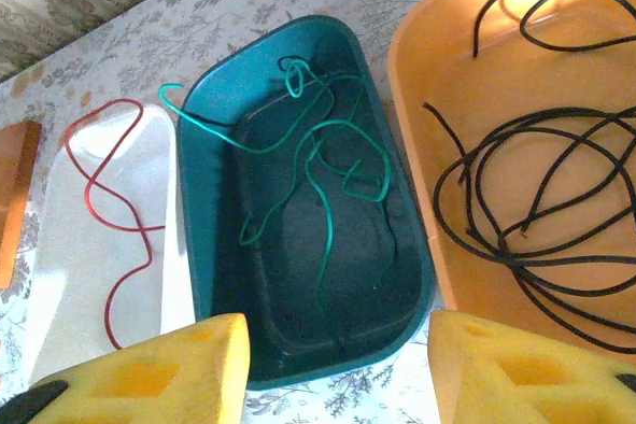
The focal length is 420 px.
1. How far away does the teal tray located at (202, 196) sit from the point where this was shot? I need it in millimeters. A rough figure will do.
roughly 328 mm
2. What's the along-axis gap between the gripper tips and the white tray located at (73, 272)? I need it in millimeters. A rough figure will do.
roughly 250 mm
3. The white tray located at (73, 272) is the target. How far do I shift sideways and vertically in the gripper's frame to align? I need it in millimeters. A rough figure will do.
left 246 mm, down 180 mm
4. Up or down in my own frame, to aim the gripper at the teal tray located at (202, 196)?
down
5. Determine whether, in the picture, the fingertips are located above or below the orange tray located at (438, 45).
below
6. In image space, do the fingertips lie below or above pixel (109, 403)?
above
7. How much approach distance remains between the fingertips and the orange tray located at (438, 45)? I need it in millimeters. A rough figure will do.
roughly 234 mm
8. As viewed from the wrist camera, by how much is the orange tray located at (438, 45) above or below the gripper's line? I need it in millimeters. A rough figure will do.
up 29 mm
